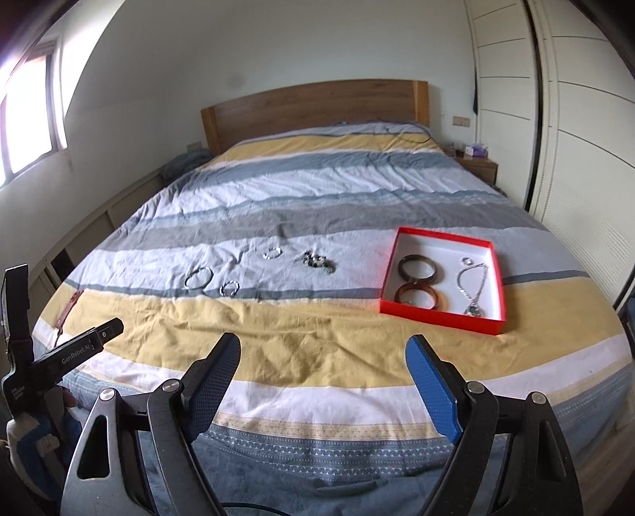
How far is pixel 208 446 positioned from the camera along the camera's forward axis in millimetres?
217

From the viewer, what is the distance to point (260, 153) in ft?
4.655

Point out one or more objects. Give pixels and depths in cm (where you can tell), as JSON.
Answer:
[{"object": "red tray", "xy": [443, 316], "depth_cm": 31.9}, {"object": "striped bed", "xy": [318, 191], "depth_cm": 80.6}, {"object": "dark beaded bracelet", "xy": [318, 262]}, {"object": "small silver ring-shaped bracelet", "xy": [272, 252]}, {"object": "large thin silver hoop", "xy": [199, 277]}, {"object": "silver necklace", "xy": [472, 288]}]

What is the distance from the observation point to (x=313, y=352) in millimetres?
331

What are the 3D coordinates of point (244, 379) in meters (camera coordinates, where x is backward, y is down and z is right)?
(-0.299, 0.149, -0.107)

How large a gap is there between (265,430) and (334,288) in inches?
10.29

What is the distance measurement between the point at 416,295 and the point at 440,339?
10.0 centimetres

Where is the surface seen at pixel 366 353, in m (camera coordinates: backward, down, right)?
(-0.322, 0.114, 0.059)

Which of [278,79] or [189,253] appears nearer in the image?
[189,253]

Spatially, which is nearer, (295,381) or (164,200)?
(295,381)

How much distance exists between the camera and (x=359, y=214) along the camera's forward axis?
0.620 metres

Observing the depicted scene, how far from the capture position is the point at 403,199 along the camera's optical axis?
673mm

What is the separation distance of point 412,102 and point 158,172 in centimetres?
222.0

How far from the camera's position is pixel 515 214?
1.821 feet

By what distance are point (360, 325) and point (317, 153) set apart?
1.198m

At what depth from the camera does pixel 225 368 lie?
0.287 feet

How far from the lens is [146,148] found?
4.879ft

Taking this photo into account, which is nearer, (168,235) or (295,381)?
(295,381)
